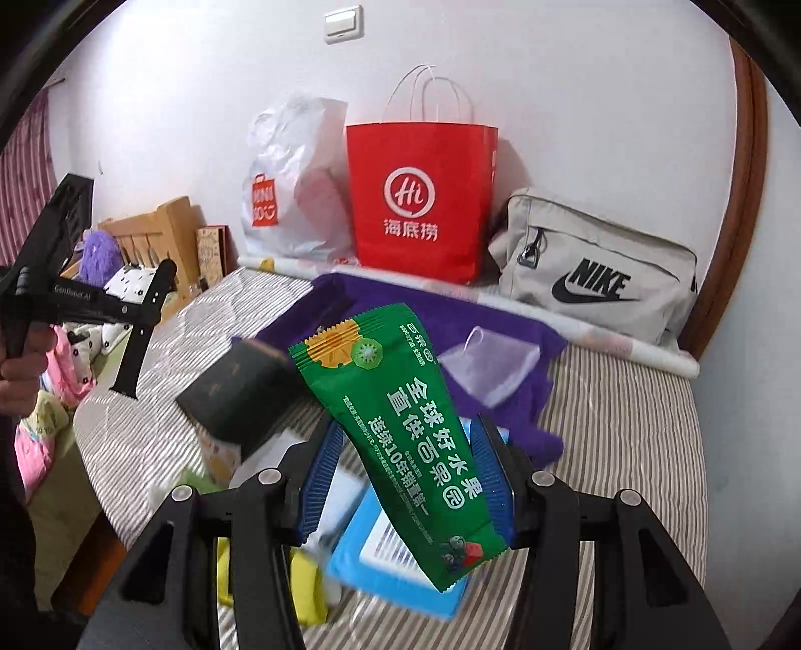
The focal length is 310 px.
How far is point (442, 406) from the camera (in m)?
0.12
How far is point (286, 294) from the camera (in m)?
0.52
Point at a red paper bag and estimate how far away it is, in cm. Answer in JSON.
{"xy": [421, 179], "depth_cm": 43.0}
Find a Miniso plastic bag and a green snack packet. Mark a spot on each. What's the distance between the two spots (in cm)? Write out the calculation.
Miniso plastic bag: pixel (293, 208), depth ≈ 48.0 cm
Green snack packet: pixel (371, 369), depth ≈ 11.5 cm
Gap in the image plane ≈ 30.5 cm
Depth gap = 48.0 − 11.5 = 36.5 cm
Total distance = √(gap in the image plane² + depth gap²) = √(30.5² + 36.5²) = 47.6 cm
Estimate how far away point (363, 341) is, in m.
0.12
